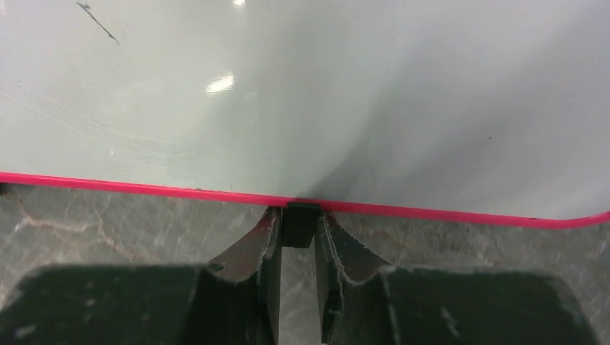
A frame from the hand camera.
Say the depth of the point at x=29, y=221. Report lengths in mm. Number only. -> 160
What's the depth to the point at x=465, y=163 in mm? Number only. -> 105
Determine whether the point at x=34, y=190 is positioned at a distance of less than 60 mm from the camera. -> No
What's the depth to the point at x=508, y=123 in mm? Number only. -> 93
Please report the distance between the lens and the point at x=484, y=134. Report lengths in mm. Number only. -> 96
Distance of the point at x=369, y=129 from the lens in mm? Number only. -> 96
